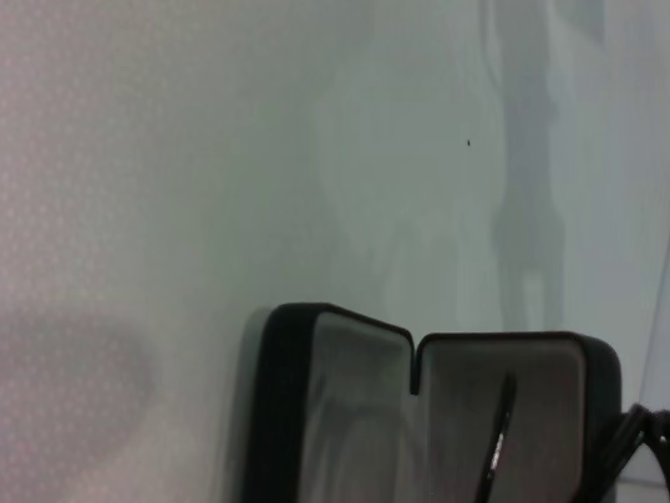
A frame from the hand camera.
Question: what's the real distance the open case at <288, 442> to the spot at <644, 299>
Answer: The distance of the open case at <288, 442> from the spot at <644, 299> is about 37.8 centimeters.

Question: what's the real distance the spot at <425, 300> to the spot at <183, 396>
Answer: The distance of the spot at <425, 300> from the spot at <183, 396> is about 11.2 centimeters.

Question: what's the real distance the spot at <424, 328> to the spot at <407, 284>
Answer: The distance of the spot at <424, 328> from the spot at <407, 284> is about 1.9 centimeters.

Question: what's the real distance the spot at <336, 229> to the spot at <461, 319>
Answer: The distance of the spot at <336, 229> from the spot at <461, 319> is about 8.7 centimeters.

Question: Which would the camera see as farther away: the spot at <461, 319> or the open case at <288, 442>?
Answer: Looking at the spot at <461, 319> and the open case at <288, 442>, the one further back is the spot at <461, 319>.

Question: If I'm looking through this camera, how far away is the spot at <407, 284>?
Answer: The estimated depth of the spot at <407, 284> from the camera is 25.1 centimeters.

